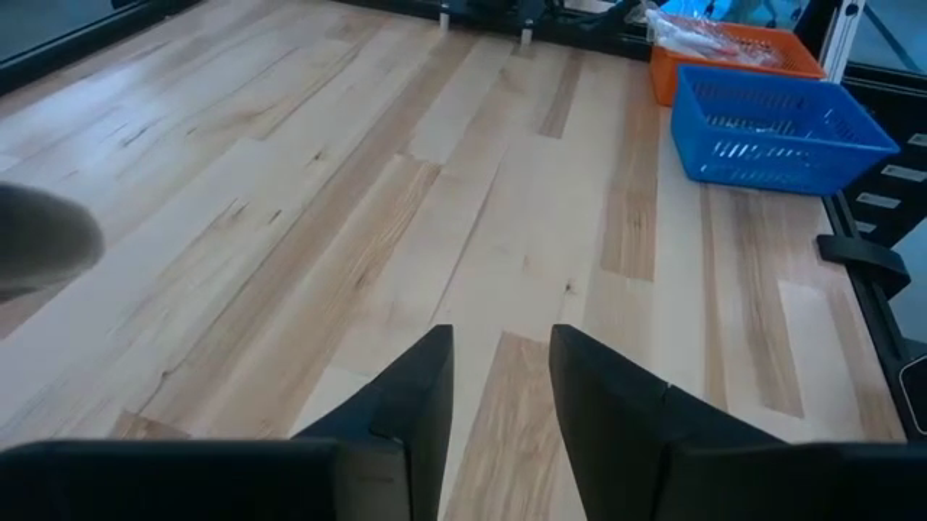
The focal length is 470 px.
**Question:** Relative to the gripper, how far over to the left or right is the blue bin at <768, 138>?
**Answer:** 22.7 centimeters to the right

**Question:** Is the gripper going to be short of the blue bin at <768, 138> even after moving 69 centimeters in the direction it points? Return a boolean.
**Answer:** false

